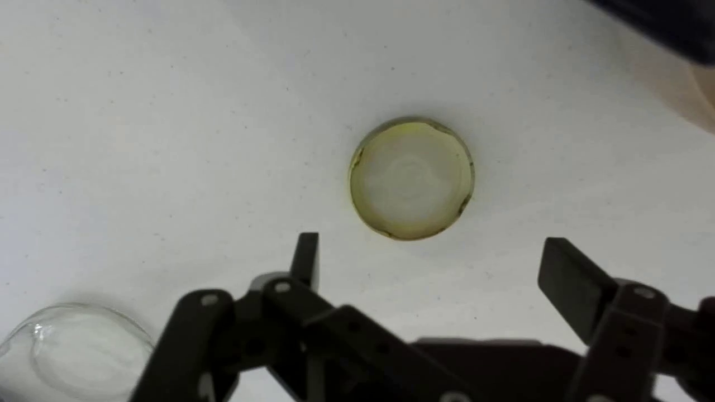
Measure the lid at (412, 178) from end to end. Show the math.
True span ≈ 6.9 cm
Edge pixels: (348, 178), (474, 178)
Span in pixels = 474 - 348 = 126 px
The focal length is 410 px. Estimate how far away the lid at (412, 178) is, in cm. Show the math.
Depth = focal length * true span / span in pixels = 410 * 6.9 / 126 = 22.5 cm
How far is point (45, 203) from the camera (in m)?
0.218
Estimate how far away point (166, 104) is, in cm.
20.4
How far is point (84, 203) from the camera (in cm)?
21.9
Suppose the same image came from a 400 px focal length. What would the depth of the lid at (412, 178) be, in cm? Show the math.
Depth = focal length * true span / span in pixels = 400 * 6.9 / 126 = 21.9 cm
